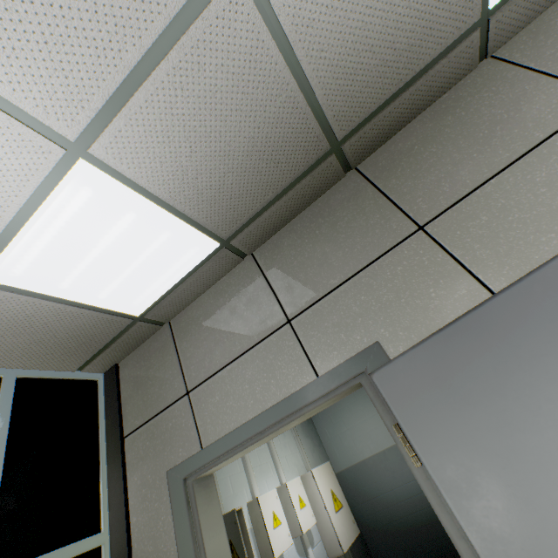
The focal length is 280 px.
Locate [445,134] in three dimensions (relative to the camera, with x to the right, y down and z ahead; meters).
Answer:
(1.03, -0.89, 1.72)

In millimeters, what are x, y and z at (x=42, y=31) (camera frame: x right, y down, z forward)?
(-819, -855, 965)

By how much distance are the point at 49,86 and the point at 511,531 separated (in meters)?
2.35

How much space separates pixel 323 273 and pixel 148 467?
6.38 feet

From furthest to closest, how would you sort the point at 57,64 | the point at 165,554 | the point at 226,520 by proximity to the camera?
the point at 226,520 > the point at 165,554 > the point at 57,64

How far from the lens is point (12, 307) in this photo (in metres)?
1.76

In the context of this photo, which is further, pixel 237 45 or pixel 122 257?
pixel 122 257

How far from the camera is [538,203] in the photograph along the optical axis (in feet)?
4.44

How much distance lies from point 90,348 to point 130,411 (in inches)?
25.3

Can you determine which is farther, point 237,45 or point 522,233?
point 522,233

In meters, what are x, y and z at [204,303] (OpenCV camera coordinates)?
(-0.63, 0.21, 2.35)

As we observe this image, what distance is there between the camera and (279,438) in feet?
13.5

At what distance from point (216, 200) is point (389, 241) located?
1.09 metres

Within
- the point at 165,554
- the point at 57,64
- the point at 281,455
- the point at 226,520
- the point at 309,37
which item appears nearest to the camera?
the point at 57,64

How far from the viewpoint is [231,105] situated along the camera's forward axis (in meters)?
1.37

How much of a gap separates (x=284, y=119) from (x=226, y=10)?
52cm

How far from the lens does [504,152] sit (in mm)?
1510

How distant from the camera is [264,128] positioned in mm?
1522

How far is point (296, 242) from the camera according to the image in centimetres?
205

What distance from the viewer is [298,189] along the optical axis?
1.94 meters

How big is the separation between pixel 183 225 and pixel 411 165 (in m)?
1.51

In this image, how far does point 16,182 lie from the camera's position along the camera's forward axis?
1267 mm

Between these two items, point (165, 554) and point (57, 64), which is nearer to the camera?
point (57, 64)
